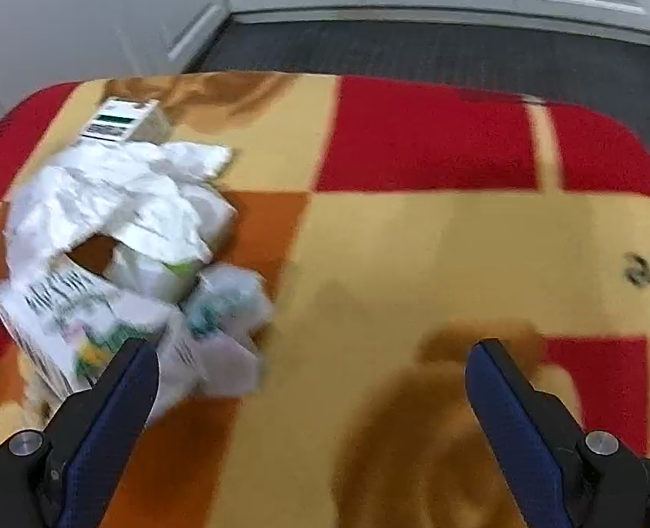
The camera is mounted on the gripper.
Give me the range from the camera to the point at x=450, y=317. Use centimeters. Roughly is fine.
I'd say 21 cm.
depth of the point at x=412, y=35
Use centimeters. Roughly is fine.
Estimated at 124 cm.
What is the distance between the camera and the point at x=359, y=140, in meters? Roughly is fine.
Roughly 0.28 m.
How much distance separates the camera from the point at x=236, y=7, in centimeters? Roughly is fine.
138 cm.
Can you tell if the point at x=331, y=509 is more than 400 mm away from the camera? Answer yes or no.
No
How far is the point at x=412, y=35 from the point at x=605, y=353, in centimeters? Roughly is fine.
Estimated: 127 cm.
